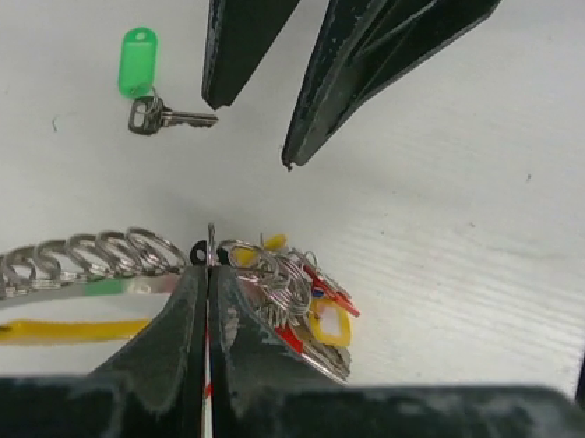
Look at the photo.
- how much distance between gripper fingers and the green-tagged key located at (x=141, y=42)
[millimetres]
- My estimate: 223mm.
- From the wrist camera view, is the bare key located at (x=150, y=115) on the gripper's left side?
- Yep.
- Looking down the gripper's axis, how far ahead of the tips is the bare key located at (x=150, y=115), in millimetres?
- 163mm or so.
